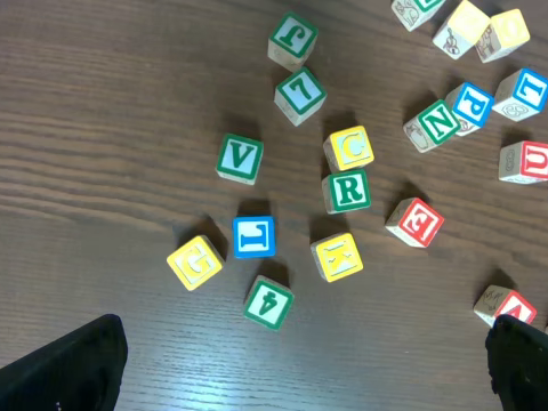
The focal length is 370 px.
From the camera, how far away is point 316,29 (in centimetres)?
29.3

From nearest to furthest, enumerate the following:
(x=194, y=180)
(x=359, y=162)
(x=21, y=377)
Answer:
(x=21, y=377) < (x=359, y=162) < (x=194, y=180)

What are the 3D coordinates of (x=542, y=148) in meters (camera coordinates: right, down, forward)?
(0.228, -0.048, 0.295)

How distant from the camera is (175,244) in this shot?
30.6 cm

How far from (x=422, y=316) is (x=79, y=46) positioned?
366mm

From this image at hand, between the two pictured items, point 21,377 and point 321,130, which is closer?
point 21,377

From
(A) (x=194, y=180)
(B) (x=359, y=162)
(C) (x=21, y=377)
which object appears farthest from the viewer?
(A) (x=194, y=180)

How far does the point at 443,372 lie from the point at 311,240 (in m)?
0.163

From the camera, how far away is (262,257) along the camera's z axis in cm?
30.8

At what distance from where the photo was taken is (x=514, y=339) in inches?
3.04

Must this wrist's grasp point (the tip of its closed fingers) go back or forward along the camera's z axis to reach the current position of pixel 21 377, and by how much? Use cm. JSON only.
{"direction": "back", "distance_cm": 2.5}

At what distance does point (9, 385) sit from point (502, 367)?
0.328 feet

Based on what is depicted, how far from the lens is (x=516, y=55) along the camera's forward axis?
33.3 centimetres

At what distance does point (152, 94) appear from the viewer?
31.4 cm

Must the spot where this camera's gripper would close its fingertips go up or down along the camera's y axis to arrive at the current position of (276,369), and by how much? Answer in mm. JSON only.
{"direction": "down", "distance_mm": 100}

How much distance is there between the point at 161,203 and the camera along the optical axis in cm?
30.8

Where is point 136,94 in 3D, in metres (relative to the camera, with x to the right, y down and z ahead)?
(-0.112, -0.091, 0.313)

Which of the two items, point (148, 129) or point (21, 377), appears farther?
point (148, 129)

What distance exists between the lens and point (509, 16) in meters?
0.301

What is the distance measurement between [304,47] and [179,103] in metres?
0.112

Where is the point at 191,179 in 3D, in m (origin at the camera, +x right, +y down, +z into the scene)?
(-0.067, -0.021, 0.310)

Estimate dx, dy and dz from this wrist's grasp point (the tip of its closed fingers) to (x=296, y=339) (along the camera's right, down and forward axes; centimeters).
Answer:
(1.2, 7.7, 21.0)

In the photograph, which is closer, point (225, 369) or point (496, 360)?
point (496, 360)

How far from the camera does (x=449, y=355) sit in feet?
1.017

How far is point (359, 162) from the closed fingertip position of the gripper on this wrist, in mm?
213

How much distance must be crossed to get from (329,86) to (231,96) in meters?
0.085

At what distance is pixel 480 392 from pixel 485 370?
0.019 m
